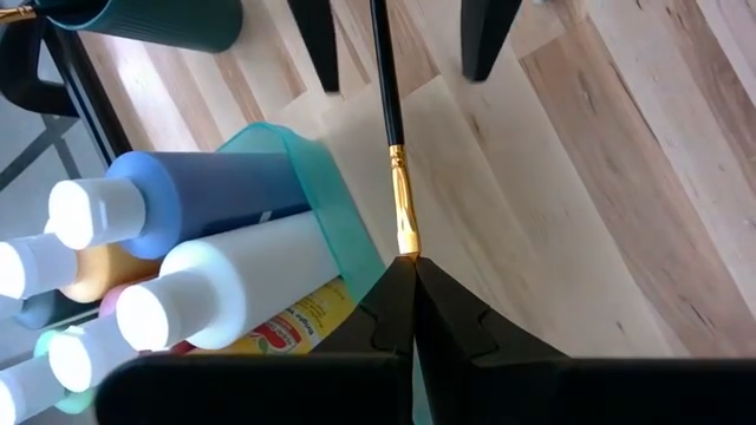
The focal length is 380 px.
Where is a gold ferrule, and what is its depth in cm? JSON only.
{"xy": [408, 235], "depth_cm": 10.6}
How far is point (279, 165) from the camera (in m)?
0.23
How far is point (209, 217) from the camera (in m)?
0.18
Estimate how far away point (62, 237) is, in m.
0.15
